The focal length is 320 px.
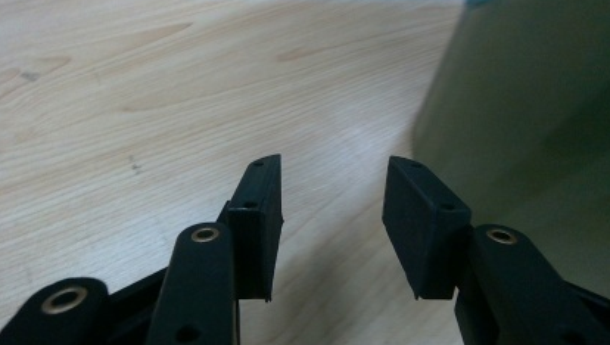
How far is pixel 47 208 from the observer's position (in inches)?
5.43

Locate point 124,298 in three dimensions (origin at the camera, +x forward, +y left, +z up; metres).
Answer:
(0.064, 0.037, -0.026)

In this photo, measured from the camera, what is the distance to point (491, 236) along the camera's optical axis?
7.0cm

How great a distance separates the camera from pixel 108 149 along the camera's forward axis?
154 millimetres

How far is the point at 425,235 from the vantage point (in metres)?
0.077

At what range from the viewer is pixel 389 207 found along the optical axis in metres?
0.102

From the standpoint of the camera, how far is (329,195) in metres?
0.151

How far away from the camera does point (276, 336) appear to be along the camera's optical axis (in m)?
0.121

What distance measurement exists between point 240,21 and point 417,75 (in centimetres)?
11.8

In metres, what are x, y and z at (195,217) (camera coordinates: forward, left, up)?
(0.141, 0.049, -0.020)

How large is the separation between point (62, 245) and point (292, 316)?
10.0cm

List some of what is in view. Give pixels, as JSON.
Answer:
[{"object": "pot", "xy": [523, 129]}]

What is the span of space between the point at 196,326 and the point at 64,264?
0.113m

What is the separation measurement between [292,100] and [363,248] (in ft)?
0.289

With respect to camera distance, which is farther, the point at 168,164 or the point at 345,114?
the point at 345,114

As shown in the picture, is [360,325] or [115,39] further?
[115,39]

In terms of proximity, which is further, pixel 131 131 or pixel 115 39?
pixel 115 39

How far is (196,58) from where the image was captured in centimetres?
18.7
